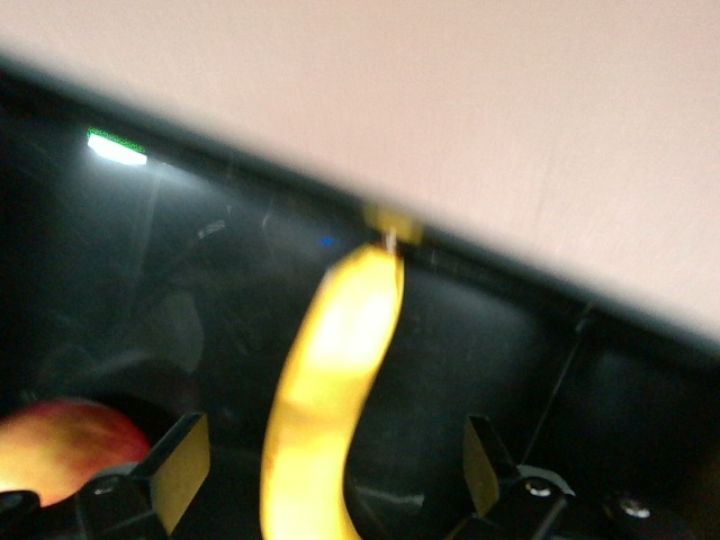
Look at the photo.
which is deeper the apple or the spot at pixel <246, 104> The spot at pixel <246, 104>
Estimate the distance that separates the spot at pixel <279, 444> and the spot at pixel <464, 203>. 14.0 cm
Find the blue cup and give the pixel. Not found
